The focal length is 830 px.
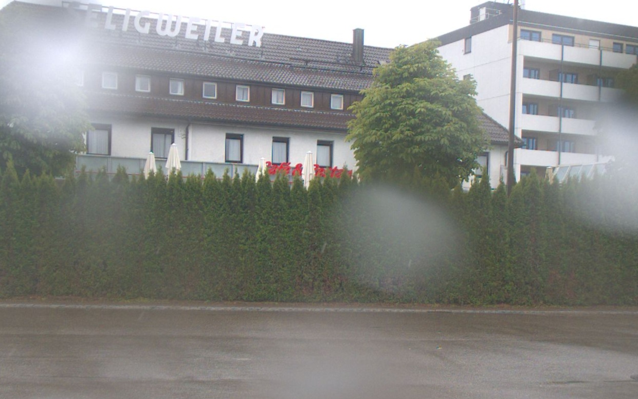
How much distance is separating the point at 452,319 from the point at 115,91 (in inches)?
1031

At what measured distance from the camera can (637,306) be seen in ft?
66.9

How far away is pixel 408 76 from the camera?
2318 cm

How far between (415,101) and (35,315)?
11.1 m

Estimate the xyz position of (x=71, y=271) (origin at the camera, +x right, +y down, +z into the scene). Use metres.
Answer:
(-5.75, 1.59, 19.05)

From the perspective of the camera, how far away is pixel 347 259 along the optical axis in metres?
19.8

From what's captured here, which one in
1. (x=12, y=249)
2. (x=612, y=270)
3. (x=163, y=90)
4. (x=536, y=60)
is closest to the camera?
(x=12, y=249)

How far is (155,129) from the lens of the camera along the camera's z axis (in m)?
41.6

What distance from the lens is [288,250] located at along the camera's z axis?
19649 millimetres

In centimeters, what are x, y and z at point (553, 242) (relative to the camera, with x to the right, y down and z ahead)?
(566, 99, 2025)

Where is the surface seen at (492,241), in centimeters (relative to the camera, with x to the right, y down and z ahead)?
(416, 97, 2004)

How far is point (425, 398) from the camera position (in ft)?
27.2

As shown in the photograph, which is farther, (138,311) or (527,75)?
(527,75)

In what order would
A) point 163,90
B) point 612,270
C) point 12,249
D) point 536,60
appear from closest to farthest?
1. point 12,249
2. point 612,270
3. point 163,90
4. point 536,60

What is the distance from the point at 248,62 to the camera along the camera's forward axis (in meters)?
46.6

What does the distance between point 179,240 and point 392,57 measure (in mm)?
8478

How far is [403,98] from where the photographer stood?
23.1m

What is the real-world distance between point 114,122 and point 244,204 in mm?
22862

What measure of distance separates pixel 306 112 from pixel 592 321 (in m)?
27.2

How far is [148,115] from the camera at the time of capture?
134 ft

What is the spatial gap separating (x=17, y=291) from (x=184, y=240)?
4010mm

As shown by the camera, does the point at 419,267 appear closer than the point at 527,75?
Yes

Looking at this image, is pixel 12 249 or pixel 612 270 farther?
pixel 612 270
